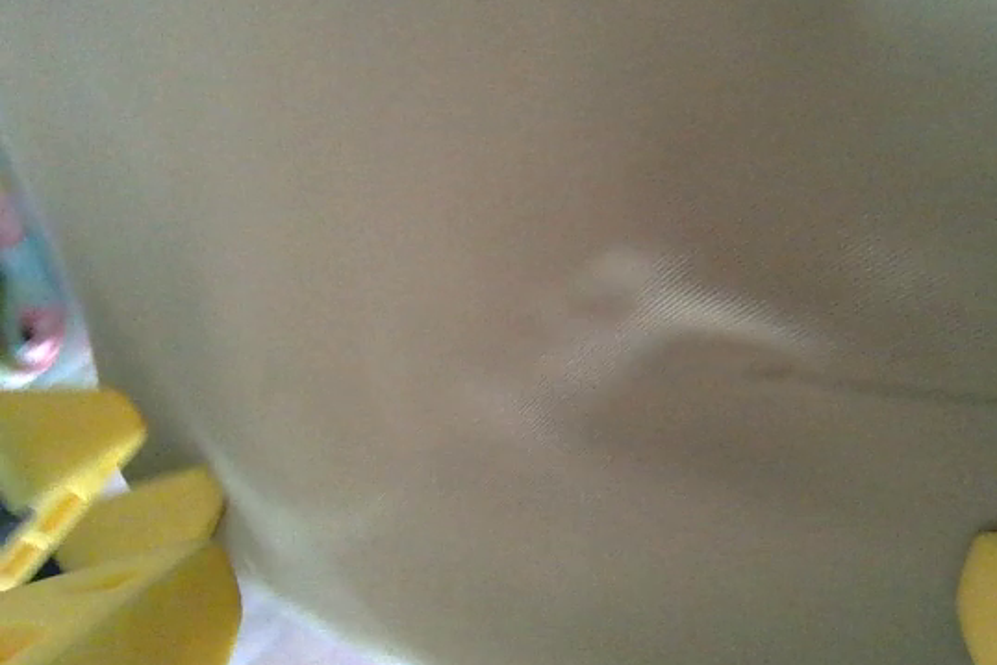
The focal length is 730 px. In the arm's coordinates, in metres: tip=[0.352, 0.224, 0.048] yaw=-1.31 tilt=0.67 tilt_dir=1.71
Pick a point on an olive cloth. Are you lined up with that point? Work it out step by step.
Olive cloth: at (649, 338)
Where the gripper would land if lowered vertically: (730, 451)
Error right in the image: about -0.015 m
Error up in the image: about 0.016 m
Image right, in the arm's axes = (cos(yaw), sin(yaw)) = (cos(-1.31), sin(-1.31)) = (0.258, -0.966)
Image up, in the arm's axes = (-sin(yaw), cos(yaw)) = (0.966, 0.258)
Move = error right * image right + error up * image up = -0.015 * (0.258, -0.966) + 0.016 * (0.966, 0.258) = (0.012, 0.019) m
Goal = tip + move = (0.352, 0.224) + (0.012, 0.019) = (0.364, 0.243) m
Distance to move = sqrt(0.012^2 + 0.019^2) = 0.022 m
Lined up (within 0.02 m)? 0.022 >= 0.02, so no
